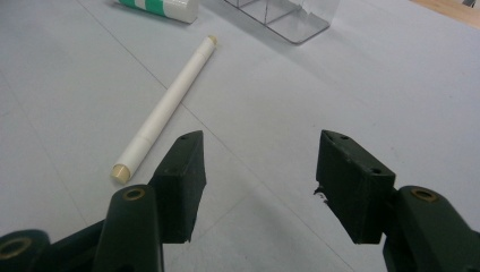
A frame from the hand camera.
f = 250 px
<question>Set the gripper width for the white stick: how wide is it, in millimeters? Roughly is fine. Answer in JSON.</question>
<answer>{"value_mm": 13}</answer>
